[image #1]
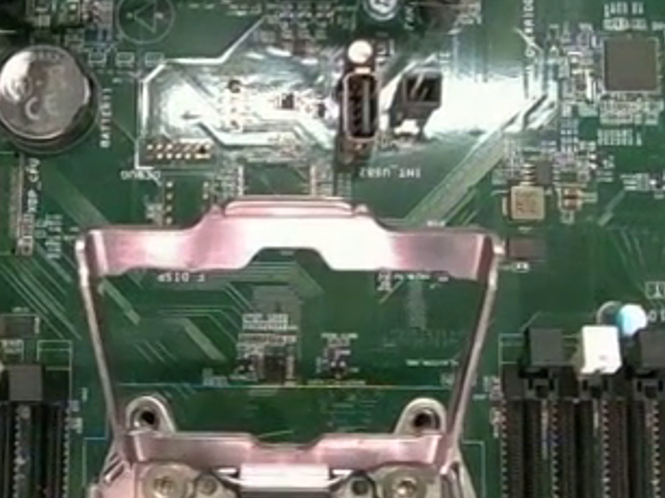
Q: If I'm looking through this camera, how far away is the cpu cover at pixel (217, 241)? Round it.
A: Roughly 12 centimetres.
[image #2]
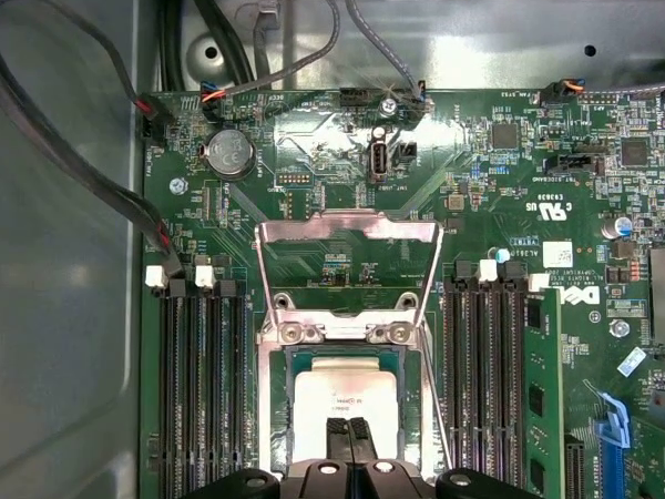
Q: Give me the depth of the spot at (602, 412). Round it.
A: Roughly 19 centimetres.
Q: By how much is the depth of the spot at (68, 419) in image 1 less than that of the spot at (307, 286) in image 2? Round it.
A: 3 centimetres.
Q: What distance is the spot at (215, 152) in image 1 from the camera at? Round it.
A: Roughly 18 centimetres.
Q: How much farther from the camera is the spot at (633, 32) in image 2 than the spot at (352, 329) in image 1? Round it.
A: 4 centimetres.
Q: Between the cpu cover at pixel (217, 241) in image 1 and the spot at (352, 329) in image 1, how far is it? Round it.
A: Roughly 6 centimetres.
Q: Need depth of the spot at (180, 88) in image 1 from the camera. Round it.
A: Roughly 18 centimetres.
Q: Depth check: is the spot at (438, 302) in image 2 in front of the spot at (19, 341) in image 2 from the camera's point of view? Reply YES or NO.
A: NO.
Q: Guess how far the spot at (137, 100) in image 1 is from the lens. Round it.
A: Roughly 18 centimetres.
